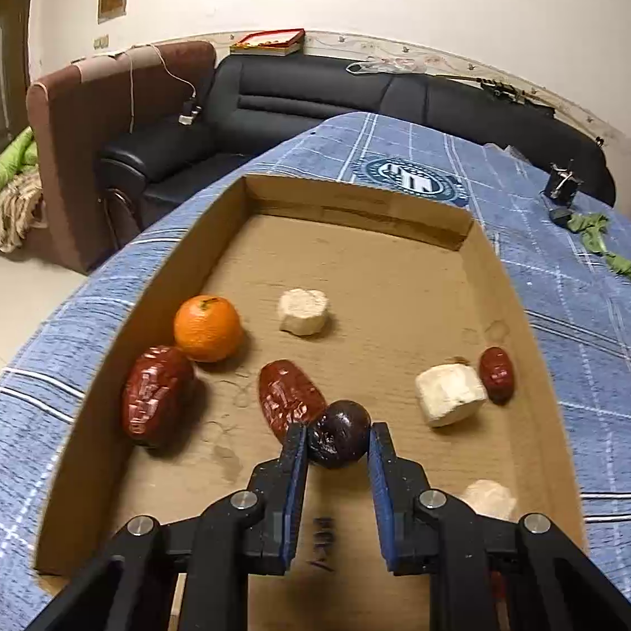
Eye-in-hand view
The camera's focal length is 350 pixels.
Looking at the image, the cardboard box at (206, 246) is positioned relative to the dark date in this vertical direction: up.
The side of the image the cardboard box at (206, 246) must move toward to reach the dark date is the right.
Pushing the cardboard box at (206, 246) to the dark date moves it, in depth from the camera, closer
